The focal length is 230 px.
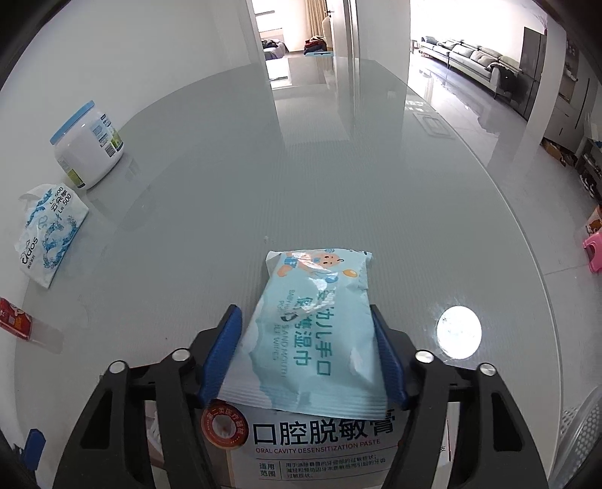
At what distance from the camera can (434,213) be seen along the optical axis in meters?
0.174

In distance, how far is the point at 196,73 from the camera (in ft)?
3.310

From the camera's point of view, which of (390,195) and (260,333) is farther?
(390,195)

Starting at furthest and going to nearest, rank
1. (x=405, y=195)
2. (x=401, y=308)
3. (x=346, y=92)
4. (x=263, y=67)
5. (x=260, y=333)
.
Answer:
(x=263, y=67) → (x=346, y=92) → (x=405, y=195) → (x=401, y=308) → (x=260, y=333)

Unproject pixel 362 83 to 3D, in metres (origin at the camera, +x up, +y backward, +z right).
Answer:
(0.346, -0.354, 0.120)

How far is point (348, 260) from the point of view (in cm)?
12.8

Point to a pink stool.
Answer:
(595,248)

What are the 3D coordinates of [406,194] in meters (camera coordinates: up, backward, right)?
(0.056, -0.188, 0.094)

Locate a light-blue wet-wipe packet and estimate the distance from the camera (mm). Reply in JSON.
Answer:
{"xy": [314, 331], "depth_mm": 95}

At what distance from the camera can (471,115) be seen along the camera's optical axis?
1.704 meters

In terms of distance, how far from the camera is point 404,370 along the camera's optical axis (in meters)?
0.070

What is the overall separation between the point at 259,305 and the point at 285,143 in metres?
0.211

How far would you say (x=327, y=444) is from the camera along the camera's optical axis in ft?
0.245

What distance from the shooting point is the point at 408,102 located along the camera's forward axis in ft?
0.968

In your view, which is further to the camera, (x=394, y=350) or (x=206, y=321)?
(x=206, y=321)

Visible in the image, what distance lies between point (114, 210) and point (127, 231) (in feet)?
0.249

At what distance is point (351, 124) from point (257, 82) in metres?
0.336

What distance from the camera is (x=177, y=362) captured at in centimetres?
6.9

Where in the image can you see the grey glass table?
[263, 180]
